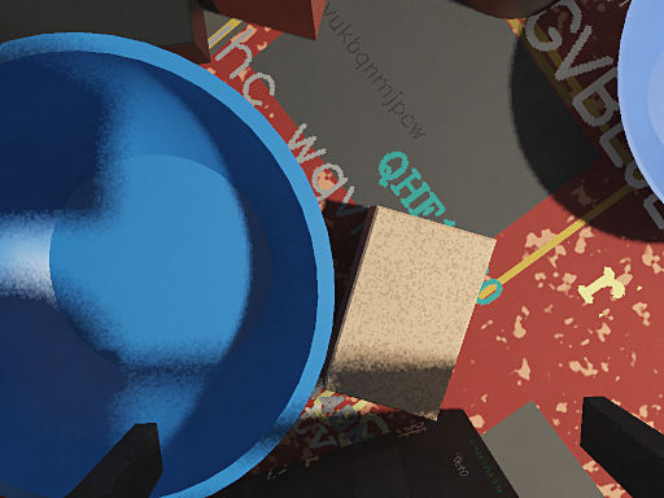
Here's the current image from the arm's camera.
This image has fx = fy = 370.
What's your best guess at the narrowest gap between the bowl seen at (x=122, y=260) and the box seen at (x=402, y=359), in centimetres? 0.6 cm
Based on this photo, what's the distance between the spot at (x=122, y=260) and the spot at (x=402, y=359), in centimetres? 10.6 cm
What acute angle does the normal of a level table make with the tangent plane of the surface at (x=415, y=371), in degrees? 90°
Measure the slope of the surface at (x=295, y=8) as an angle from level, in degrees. 90°
